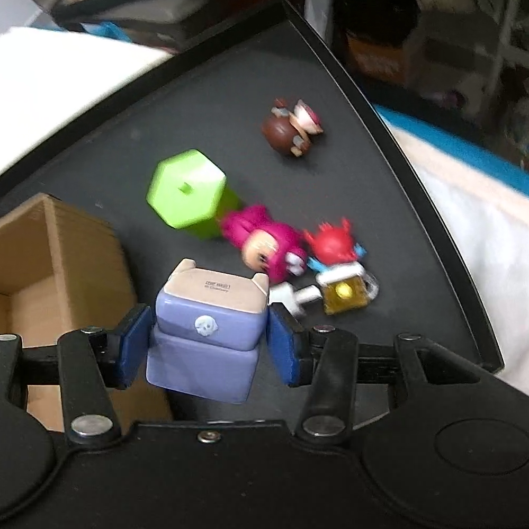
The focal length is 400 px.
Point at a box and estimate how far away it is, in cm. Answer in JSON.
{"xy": [75, 274], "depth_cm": 24.4}
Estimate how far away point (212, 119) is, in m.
0.34
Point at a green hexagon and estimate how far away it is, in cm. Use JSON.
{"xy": [190, 195], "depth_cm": 27.3}
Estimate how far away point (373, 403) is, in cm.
22.2
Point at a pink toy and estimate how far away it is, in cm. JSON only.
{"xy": [269, 245], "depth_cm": 25.7}
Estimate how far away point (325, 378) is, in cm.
7.2
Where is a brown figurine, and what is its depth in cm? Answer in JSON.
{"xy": [287, 131], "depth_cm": 28.4}
